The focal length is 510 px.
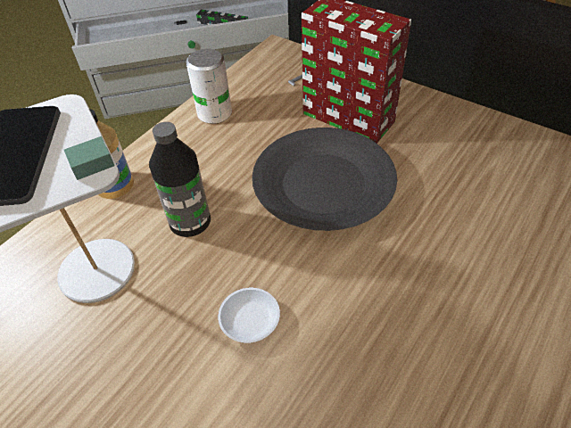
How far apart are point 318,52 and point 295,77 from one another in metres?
0.20

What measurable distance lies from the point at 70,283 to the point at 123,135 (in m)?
1.51

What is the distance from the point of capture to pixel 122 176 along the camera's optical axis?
81.6 centimetres

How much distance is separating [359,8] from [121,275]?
551 mm

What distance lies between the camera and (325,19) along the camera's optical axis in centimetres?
78.8

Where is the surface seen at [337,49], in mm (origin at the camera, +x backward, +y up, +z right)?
(-810, 263, 84)

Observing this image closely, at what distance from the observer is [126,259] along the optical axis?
74.4 cm

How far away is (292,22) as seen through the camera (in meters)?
1.20

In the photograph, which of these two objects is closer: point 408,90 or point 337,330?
point 337,330

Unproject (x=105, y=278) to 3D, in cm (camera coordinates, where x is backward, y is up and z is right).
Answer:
(-72.3, -9.2, -25.7)

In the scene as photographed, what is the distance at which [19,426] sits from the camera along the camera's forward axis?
60.0 centimetres

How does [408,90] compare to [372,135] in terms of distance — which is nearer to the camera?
[372,135]

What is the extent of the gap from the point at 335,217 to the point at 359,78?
0.764 ft

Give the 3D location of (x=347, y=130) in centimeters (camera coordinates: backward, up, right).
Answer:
(-88.8, 14.6, 10.9)

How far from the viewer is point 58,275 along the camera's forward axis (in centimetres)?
73.0

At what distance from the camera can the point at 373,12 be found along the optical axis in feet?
2.61

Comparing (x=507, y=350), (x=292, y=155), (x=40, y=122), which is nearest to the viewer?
(x=40, y=122)

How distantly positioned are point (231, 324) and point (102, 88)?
168.9 centimetres

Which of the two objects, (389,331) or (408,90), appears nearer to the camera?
(389,331)

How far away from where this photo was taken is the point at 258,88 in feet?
3.33

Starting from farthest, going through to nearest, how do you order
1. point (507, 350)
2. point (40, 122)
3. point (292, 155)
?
point (292, 155) → point (507, 350) → point (40, 122)

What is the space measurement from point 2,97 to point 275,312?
2198 millimetres

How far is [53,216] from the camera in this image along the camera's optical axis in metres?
0.81
